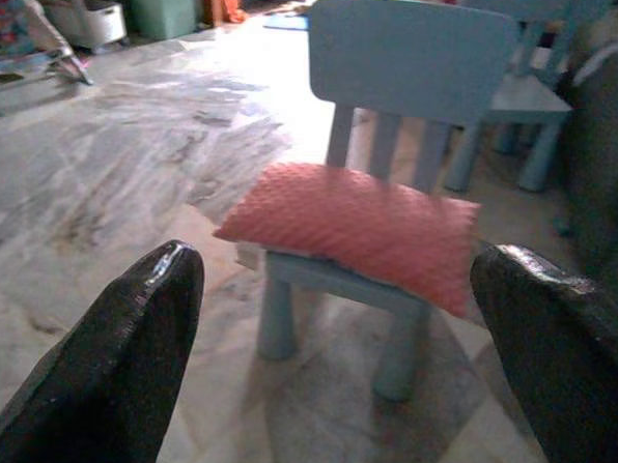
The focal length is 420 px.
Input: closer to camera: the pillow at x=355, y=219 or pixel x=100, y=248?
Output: The pillow at x=355, y=219.
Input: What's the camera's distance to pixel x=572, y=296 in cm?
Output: 7.4 cm.
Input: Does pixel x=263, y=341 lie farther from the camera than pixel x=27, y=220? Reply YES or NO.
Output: NO.
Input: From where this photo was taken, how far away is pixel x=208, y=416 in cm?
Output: 84.5 cm.
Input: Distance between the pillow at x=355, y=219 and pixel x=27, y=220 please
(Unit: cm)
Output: 107.8 cm.
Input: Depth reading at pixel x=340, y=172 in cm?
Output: 81.4 cm.
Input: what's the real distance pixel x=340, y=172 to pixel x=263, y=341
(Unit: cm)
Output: 40.0 cm.
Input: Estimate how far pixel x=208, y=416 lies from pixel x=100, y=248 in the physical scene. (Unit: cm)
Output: 60.3 cm.
